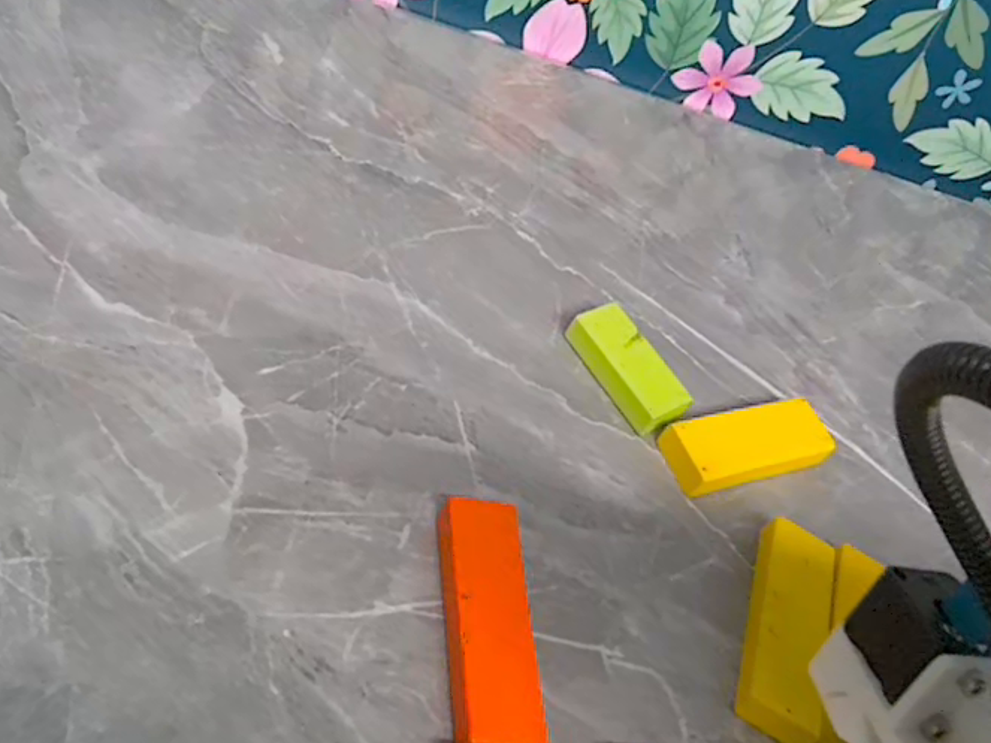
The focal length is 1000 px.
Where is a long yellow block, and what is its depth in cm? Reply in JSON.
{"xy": [725, 450], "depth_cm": 46.2}
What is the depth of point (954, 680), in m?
0.263
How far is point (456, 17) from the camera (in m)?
0.663
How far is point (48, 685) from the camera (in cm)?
30.6
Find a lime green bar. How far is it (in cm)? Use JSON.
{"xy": [615, 350], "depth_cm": 47.8}
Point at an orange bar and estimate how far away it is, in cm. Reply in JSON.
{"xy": [486, 600], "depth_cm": 36.3}
